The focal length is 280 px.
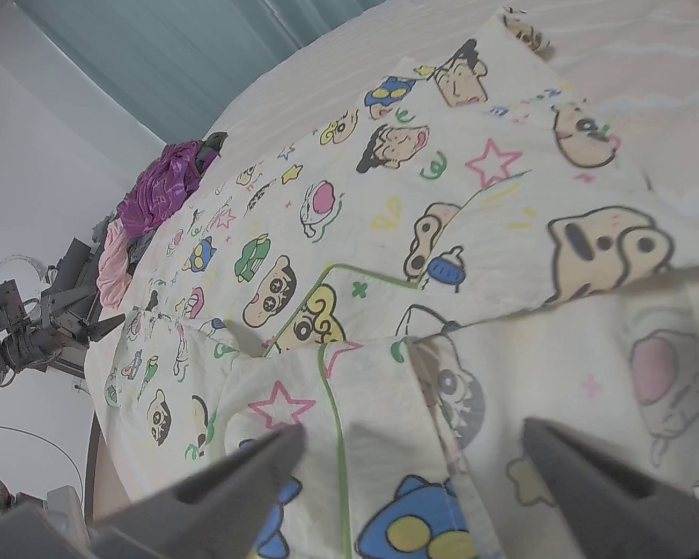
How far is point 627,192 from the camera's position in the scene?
2.45 inches

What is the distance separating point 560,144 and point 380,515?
16.7cm

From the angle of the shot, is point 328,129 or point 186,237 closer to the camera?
point 328,129

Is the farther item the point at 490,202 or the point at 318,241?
the point at 318,241

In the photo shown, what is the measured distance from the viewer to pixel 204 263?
30.2 centimetres

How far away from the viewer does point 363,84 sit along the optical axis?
0.302 metres

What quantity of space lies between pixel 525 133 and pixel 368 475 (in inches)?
6.42

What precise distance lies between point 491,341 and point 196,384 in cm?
19.4

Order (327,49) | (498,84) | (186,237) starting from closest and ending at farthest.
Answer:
1. (498,84)
2. (186,237)
3. (327,49)

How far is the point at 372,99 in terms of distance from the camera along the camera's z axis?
21.5 centimetres

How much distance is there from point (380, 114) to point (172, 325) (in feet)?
0.873

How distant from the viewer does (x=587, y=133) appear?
0.291ft

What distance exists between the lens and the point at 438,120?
0.151 metres

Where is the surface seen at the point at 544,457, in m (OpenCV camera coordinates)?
(0.054, 0.053, 0.058)

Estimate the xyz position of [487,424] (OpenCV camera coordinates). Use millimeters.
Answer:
(42, 46, 73)

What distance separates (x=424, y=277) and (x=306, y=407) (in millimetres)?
73

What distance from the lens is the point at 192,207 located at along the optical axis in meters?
0.459

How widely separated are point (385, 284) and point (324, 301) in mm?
30

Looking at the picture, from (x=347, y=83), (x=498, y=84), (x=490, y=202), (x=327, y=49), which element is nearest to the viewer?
(x=490, y=202)

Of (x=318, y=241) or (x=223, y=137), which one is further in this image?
(x=223, y=137)

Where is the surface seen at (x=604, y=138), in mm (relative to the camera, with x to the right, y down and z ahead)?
(112, -67, 84)

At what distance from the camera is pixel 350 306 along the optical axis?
12.9 cm

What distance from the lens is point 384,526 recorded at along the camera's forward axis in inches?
2.87
